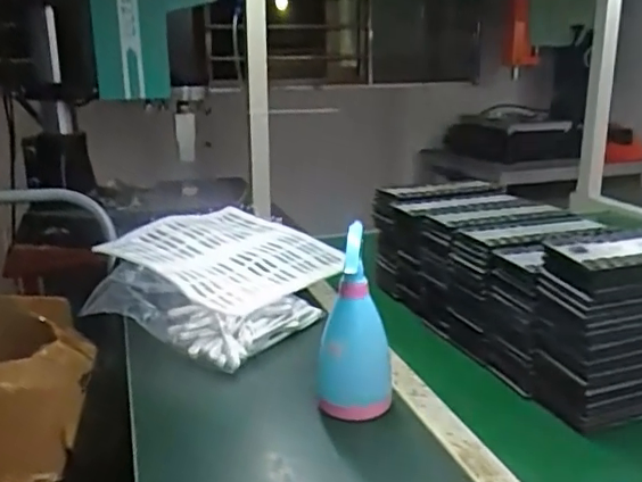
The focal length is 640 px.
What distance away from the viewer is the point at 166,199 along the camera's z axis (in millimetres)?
1611

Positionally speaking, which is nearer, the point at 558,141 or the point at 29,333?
the point at 29,333

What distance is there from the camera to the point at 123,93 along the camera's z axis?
58.46 inches

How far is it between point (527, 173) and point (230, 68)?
1.059 meters

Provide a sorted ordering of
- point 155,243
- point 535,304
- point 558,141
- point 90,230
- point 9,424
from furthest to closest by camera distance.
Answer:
point 558,141
point 90,230
point 155,243
point 9,424
point 535,304

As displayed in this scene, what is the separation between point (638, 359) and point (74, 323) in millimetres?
876

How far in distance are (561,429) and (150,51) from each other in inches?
49.57

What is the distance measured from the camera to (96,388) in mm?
1055

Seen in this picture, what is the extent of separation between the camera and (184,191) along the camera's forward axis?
1.664 metres

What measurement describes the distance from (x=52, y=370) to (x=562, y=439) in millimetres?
691

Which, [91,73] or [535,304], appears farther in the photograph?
[91,73]

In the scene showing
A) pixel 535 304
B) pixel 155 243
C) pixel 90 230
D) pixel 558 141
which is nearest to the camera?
pixel 535 304

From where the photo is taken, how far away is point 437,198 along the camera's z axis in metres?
1.003

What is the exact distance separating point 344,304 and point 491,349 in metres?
0.222

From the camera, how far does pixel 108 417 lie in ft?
3.347

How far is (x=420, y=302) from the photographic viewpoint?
95.5 cm

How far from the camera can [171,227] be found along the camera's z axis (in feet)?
3.363

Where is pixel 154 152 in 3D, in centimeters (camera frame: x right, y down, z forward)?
(-45.7, -24.2, 175.1)

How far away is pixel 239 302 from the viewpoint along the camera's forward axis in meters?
0.845

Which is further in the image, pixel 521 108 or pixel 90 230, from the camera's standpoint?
pixel 521 108

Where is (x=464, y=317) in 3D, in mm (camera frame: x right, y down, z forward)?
(186, 99, 823)

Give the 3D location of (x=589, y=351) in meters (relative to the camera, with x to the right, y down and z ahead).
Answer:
(0.267, 0.111, 0.637)

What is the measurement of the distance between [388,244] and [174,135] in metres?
0.868
